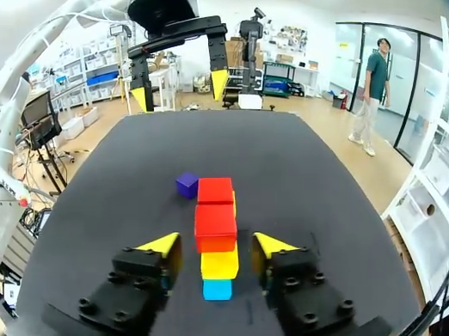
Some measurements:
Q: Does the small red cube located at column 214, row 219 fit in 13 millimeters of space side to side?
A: no
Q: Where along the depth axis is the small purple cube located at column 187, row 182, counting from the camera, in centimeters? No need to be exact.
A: approximately 30 centimeters
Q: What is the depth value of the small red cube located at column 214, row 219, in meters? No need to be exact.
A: approximately 0.13 meters
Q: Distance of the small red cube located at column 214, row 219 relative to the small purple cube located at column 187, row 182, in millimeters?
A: approximately 171 millimeters
